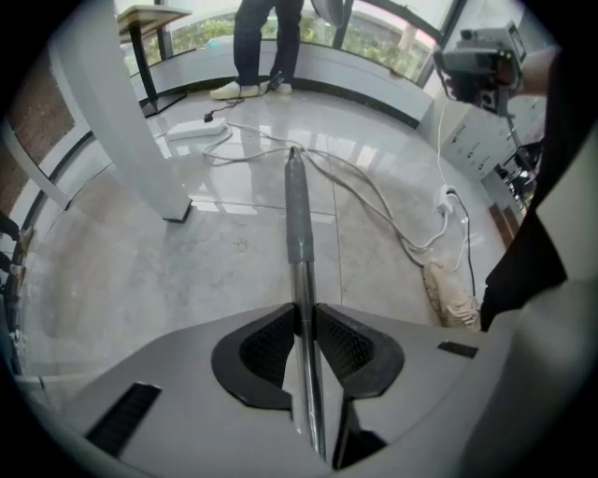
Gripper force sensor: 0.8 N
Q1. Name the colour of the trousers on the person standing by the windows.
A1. dark blue or black

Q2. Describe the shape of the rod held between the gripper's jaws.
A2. long, straight and cylindrical

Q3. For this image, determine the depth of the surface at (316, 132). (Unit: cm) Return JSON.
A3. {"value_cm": 42.3}

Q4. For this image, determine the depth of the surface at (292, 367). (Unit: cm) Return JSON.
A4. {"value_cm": 15.7}

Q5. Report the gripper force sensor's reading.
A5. The gripper force sensor reads 0.8 N.

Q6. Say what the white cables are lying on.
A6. the tiled floor

